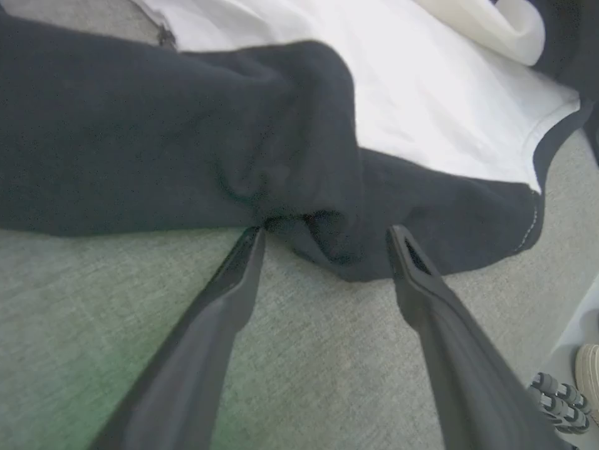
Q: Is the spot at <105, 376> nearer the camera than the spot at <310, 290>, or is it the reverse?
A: the spot at <105, 376>
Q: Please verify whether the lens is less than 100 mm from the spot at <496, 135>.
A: no
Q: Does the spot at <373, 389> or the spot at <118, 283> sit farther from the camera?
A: the spot at <373, 389>
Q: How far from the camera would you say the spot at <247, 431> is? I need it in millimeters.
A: 96 mm
